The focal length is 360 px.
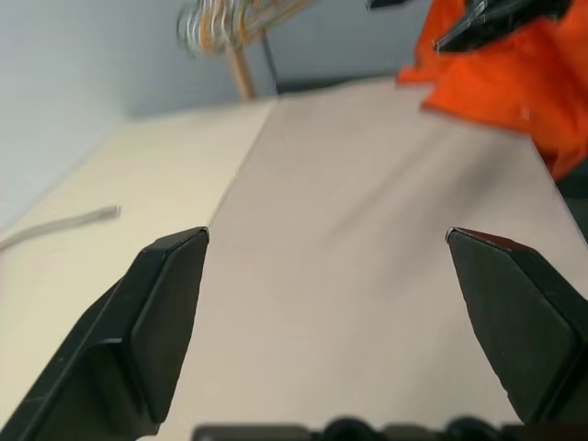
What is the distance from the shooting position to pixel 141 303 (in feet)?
0.210

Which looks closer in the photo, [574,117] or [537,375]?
[537,375]

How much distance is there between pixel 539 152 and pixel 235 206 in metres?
0.375

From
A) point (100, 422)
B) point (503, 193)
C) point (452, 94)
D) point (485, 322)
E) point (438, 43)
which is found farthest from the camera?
point (452, 94)

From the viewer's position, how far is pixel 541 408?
6.6 cm

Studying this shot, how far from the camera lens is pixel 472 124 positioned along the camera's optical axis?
0.479 meters

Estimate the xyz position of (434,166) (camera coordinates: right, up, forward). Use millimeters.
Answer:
(171, 68, 427)

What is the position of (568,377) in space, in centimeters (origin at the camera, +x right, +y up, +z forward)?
(4.8, -2.6, 6.1)

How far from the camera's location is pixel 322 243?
368mm

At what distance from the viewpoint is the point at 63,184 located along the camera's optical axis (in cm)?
66.6

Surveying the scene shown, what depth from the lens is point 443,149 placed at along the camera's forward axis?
1.480ft

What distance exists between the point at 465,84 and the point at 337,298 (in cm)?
40.7

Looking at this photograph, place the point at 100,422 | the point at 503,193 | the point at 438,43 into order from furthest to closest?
the point at 503,193 > the point at 438,43 > the point at 100,422

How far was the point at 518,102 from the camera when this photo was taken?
47.4 centimetres

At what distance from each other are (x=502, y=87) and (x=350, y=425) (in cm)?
56.9

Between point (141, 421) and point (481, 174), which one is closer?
point (141, 421)

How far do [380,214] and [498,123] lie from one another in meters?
0.227

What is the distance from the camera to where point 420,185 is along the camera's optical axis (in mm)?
405

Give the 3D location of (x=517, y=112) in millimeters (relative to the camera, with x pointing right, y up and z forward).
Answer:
(298, 147, 465)

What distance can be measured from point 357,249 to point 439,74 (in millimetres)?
406

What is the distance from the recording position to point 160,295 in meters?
0.068

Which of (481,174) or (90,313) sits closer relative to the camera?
(90,313)

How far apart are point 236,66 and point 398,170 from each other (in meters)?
0.440
